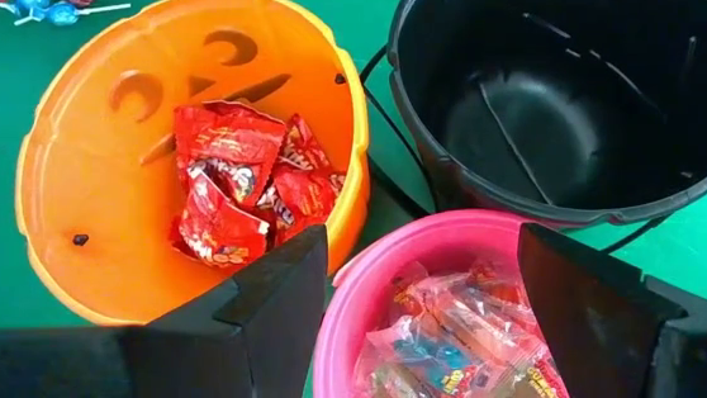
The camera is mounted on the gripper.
Question: Quick sanity check: is the pink bucket at (455, 237) closer than 24 centimeters to the end effector tips? Return a boolean.
Answer: true

Question: Which vertical adjustment, up or down in the camera picture, aims the jaws straight at the black bucket at (582, 75)?
Answer: up

Question: How far is it from the fingertips to the red packet at (222, 232)? I need it in centimetres.
Answer: 19.6 centimeters

Question: Is the black bucket at (582, 75) right of the gripper or left of it?
Answer: right

Question: Along the approach axis only, how far from the fingertips to the black bucket at (582, 75)? I need it in centimetres.
Answer: 21.9 centimeters

